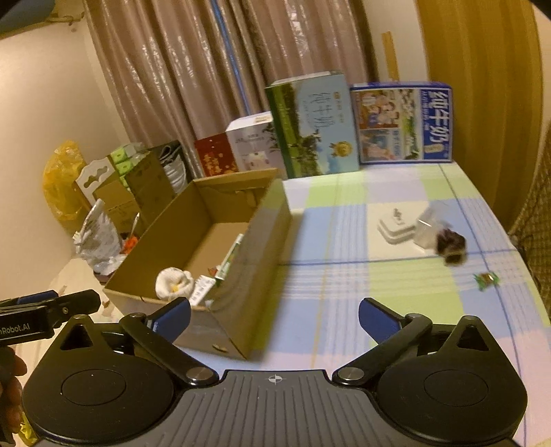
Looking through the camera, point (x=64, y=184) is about 1.130 metres away.
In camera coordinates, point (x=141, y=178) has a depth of 1.224 metres.
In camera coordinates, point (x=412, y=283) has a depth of 0.369 metres.
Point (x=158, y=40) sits 1.202 metres from the camera.
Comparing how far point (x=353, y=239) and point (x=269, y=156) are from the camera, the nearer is point (x=353, y=239).
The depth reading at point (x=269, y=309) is 0.407 metres.
